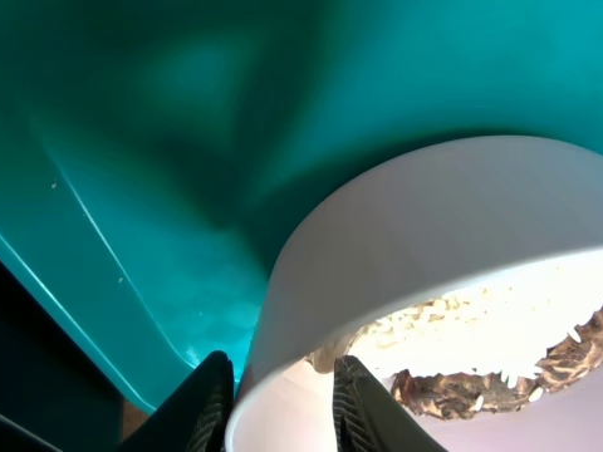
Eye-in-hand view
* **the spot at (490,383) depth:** 0.12 m.
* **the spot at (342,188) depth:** 0.09 m.
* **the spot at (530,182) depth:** 0.07 m.
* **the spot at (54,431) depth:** 0.10 m.
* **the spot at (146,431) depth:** 0.06 m.
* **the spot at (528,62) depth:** 0.08 m.
